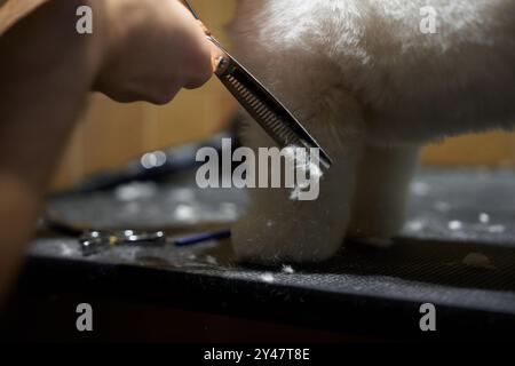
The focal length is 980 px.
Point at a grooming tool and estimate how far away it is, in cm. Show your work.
Position in the image: (141, 239)
Opposite edges: (79, 241), (230, 235)
Size in pixels = √((230 - 79)² + (241 - 235)²) = 151 px
Physical size ≈ 16.0 cm
Distance = focal length × physical size / size in pixels = 980 × 16.0 / 151 = 103.8 cm
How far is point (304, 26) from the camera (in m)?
0.866
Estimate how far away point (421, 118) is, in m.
0.891
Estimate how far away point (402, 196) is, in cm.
107.0
